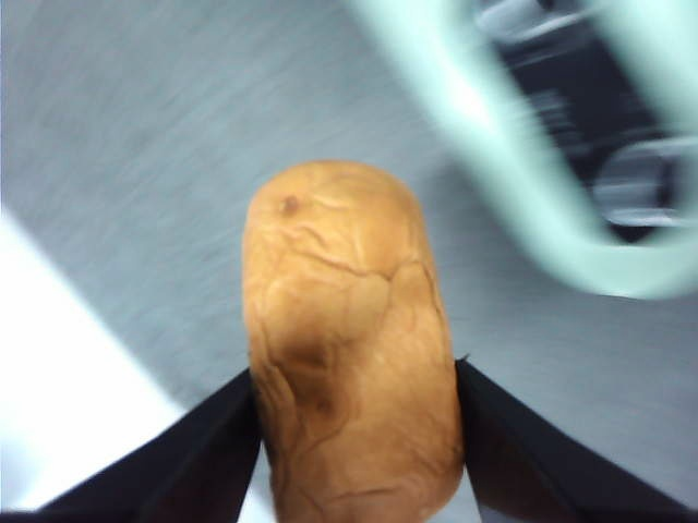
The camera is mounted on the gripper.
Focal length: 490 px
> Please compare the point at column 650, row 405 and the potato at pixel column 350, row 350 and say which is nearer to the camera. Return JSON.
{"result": "potato at pixel column 350, row 350"}
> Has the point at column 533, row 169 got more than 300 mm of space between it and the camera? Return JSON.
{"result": false}
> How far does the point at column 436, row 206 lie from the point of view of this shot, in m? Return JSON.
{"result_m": 0.26}
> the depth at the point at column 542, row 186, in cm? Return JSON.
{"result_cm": 20}
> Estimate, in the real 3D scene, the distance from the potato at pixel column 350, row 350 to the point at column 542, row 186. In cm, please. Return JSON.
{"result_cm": 14}
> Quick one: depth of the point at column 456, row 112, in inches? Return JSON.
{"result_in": 8}
